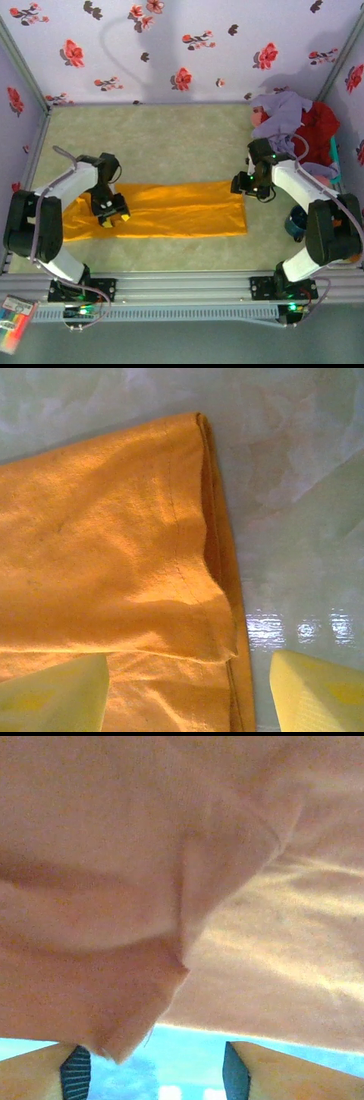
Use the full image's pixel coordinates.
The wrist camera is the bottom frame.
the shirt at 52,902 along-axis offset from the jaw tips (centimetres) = 2.0
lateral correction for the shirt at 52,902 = left
